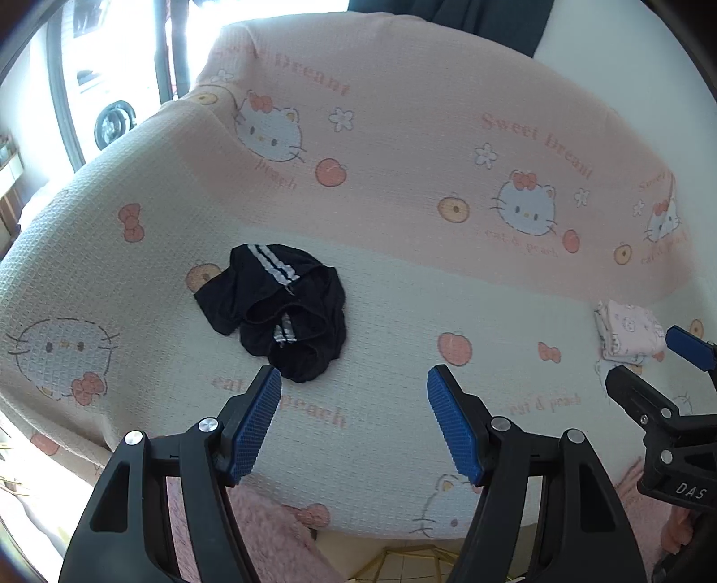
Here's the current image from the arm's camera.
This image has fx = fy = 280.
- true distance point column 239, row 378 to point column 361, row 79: 57.4 cm.
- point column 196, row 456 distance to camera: 6.1 cm.
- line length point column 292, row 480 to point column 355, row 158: 57.9 cm.
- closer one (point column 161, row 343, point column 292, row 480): Point column 292, row 480.
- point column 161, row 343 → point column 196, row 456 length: 33.2 cm.
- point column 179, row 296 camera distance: 34.9 cm.
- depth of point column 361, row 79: 42.7 cm.
